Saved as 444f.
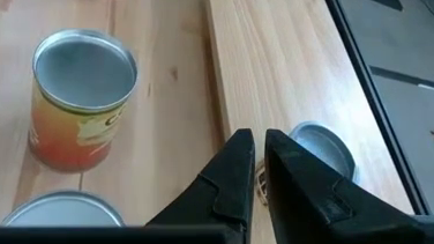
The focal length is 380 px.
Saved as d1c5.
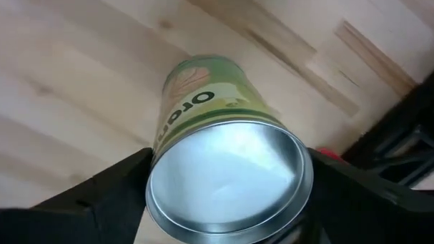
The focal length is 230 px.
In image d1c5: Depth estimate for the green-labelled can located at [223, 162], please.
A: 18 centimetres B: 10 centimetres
B
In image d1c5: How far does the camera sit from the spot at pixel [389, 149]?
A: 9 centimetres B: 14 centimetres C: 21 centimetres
C
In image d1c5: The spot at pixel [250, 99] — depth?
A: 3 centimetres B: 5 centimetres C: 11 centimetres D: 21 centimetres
C
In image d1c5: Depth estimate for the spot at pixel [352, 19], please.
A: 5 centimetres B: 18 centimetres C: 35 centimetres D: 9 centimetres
B
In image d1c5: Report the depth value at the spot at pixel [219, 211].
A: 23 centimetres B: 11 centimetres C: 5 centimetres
B
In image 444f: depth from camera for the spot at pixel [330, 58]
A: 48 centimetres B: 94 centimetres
A
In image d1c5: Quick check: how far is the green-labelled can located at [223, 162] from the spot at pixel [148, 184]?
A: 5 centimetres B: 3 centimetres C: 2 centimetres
B
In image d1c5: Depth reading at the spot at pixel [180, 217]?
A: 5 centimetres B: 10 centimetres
B
